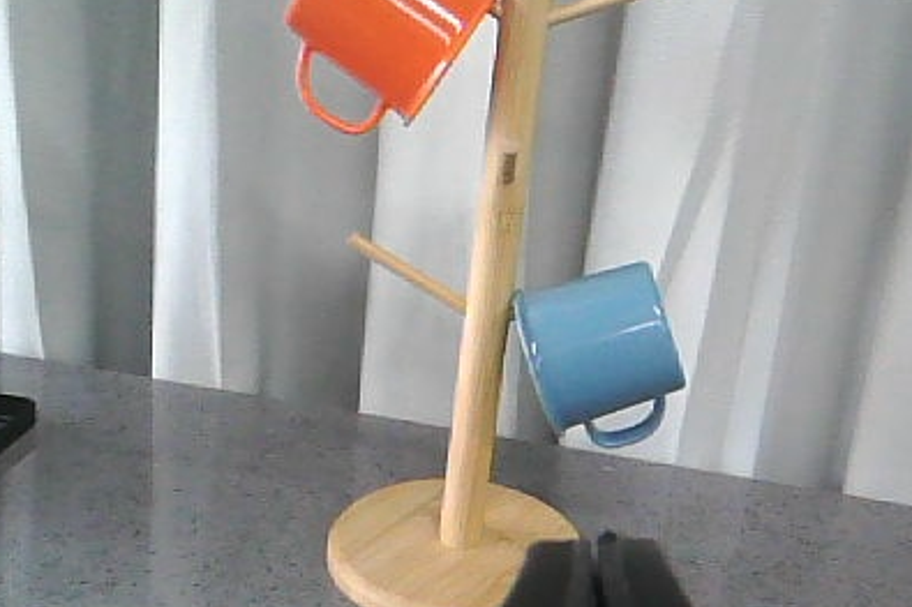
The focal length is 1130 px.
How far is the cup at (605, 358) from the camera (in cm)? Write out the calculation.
Actual span ~ 6.8 cm
Opposite edges: (533, 380), (673, 338)
Span in the image = sqrt((673 - 533)**2 + (380 - 338)**2) = 146 px
Depth = focal length * actual span / span in the image = 1130 * 6.8 / 146 = 52.6 cm
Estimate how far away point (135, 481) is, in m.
0.610
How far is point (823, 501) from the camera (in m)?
0.698
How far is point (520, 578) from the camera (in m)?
0.102
